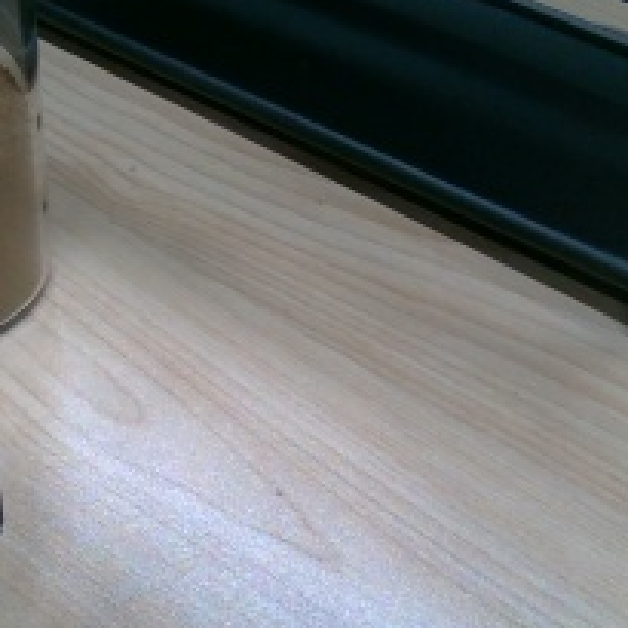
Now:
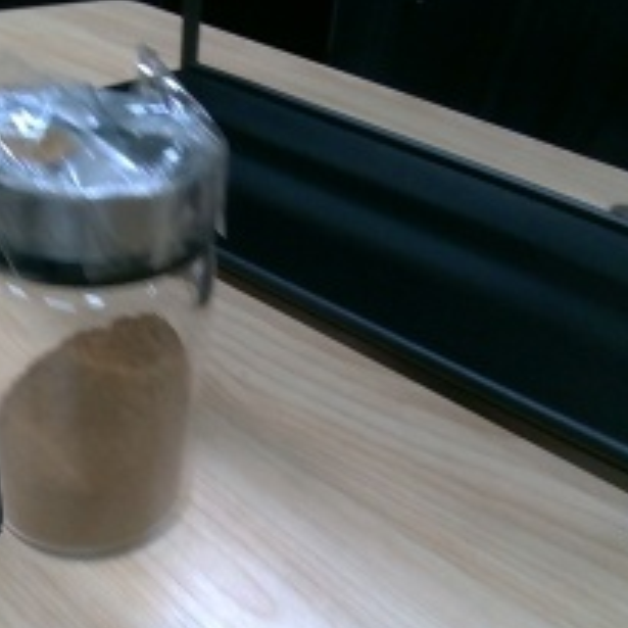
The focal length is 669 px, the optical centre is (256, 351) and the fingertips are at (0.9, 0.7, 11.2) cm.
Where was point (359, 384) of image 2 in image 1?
[273, 183]
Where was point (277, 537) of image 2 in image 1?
[153, 337]
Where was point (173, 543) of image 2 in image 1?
[19, 342]
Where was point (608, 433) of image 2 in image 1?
[568, 233]
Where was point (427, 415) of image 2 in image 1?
[350, 216]
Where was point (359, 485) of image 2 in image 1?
[261, 285]
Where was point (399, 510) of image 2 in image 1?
[307, 311]
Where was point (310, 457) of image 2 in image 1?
[205, 256]
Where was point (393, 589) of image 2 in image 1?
[290, 393]
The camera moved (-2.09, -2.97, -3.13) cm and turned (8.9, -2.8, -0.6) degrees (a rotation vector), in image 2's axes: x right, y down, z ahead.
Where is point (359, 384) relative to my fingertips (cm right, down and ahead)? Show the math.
In image 1: (273, 183)
Lens distortion: small
With the camera's turn undone = (273, 183) rotated by (-8.9, 2.8, 0.6) degrees = (306, 290)
Disparity in y = 290 − 384 = -94 px
Pixels from centre = 290 − 351 = -61 px
Depth = (focal length × move down − pixels from centre × move ahead) ÷ disparity = (669 × (-2.97) − (-61) × (-3.13)) ÷ (-94) = (-1986.93 − 190.93) ÷ (-94) = -2177.86 ÷ (-94) = 23.2 cm
Right of the camera = (x − centre x) × depth ÷ focal length = (359 − 256) × 23.2 ÷ 669 = 3.6 cm
Down from the camera = (y − centre y) × depth ÷ focal length = (384 − 351) × 23.2 ÷ 669 = 1.1 cm
Offset = (right, down, depth) − fingertips = (3.6, 1.1, 23.2) − (0.9, 0.7, 11.2) = (2.7, 0.4, 12.0) cm
Between the fingers? no
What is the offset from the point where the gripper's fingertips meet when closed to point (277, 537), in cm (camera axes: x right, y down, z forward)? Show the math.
In image 1: (153, 337)
Lens distortion: small
With the camera's turn undone = (153, 337) rotated by (-8.9, 2.8, 0.6) degrees = (185, 440)
Disparity in y = 440 − 537 = -97 px
Pixels from centre = 440 − 351 = 89 px
Depth = (focal length × move down − pixels from centre × move ahead) ÷ disparity = (669 × (-2.97) − 89 × (-3.13)) ÷ (-97) = (-1986.93 − (-278.57)) ÷ (-97) = -1708.36 ÷ (-97) = 17.6 cm
Right of the camera = (x − centre x) × depth ÷ focal length = (277 − 256) × 17.6 ÷ 669 = 0.6 cm
Down from the camera = (y − centre y) × depth ÷ focal length = (537 − 351) × 17.6 ÷ 669 = 4.9 cm
Offset = (right, down, depth) − fingertips = (0.6, 4.9, 17.6) − (0.9, 0.7, 11.2) = (-0.3, 4.2, 6.4) cm
Between the fingers? no
